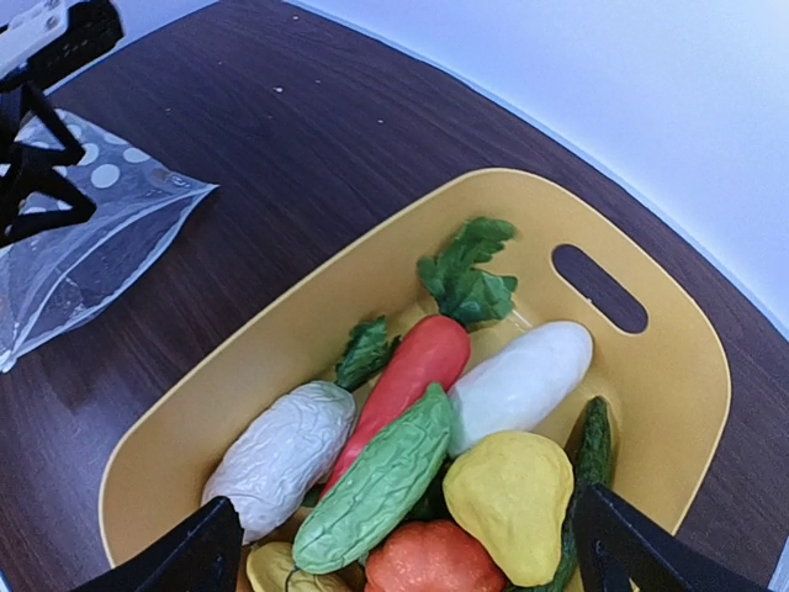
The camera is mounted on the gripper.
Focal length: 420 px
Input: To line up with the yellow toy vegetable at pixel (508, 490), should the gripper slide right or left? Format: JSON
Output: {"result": "right"}
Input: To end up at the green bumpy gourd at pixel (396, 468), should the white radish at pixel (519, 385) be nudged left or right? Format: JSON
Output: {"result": "left"}
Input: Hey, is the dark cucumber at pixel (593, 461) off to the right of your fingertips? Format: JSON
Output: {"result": true}
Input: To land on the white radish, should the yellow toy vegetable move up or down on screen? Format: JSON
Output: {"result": "up"}
